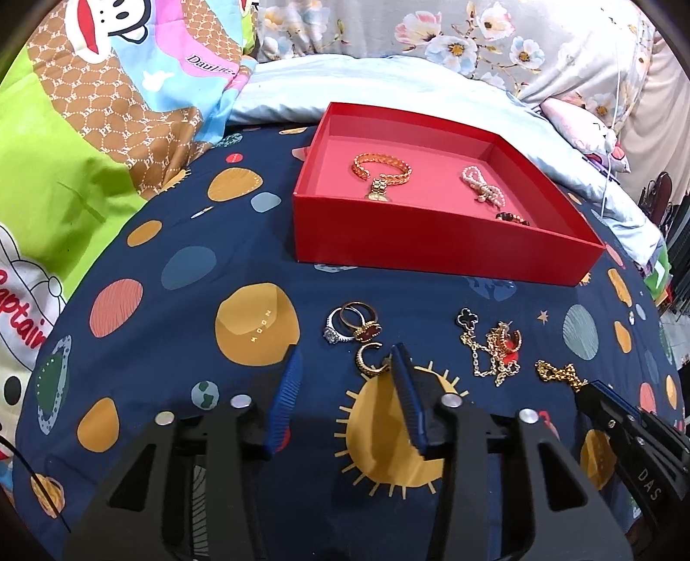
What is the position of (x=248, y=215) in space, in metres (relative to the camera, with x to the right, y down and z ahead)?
(-0.075, -0.050, 0.192)

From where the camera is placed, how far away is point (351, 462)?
0.095 meters

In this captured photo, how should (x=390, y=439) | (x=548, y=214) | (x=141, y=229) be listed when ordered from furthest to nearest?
(x=548, y=214), (x=141, y=229), (x=390, y=439)

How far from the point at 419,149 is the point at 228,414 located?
34.4 centimetres

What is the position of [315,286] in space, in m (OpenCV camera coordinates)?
(-0.017, 0.004, 0.152)

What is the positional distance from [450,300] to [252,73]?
68.1 cm

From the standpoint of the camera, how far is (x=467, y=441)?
0.056 metres

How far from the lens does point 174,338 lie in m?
0.121

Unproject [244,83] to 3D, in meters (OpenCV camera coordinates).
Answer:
(-0.189, -0.370, 0.375)

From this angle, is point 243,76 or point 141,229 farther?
point 243,76

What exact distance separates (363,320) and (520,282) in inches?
4.90

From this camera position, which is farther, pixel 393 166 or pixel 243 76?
pixel 243 76

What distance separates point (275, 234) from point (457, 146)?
0.939 feet

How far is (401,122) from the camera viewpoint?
0.960 feet

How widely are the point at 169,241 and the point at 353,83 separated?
1.555 ft

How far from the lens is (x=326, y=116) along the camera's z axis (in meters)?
0.233

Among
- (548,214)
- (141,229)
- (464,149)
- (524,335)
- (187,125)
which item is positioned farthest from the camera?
(464,149)

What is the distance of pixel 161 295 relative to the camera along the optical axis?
0.138m

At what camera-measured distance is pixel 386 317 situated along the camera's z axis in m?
0.144

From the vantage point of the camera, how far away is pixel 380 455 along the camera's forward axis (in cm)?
9.8

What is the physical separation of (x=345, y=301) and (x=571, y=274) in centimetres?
18.6

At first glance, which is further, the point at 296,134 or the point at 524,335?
the point at 296,134

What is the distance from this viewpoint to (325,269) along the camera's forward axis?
6.29 inches
